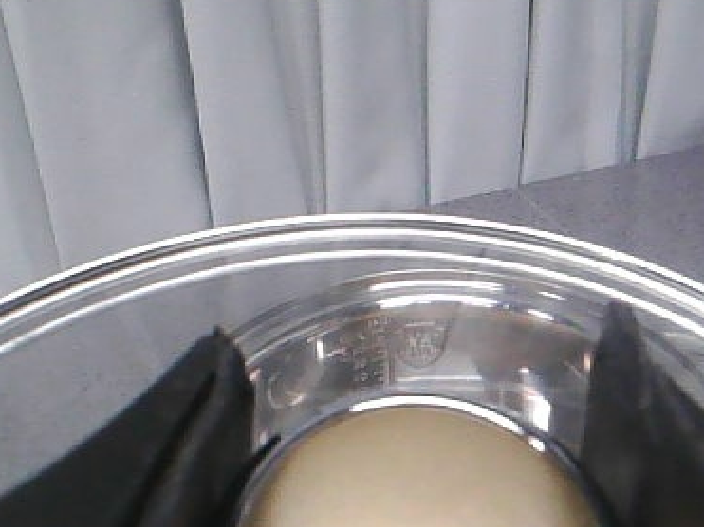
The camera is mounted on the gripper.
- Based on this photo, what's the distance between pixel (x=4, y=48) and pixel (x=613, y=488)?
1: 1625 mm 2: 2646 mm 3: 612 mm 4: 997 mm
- 3
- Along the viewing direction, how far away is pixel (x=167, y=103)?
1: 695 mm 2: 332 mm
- 1
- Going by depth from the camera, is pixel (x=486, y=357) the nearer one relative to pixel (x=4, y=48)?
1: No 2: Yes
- 2
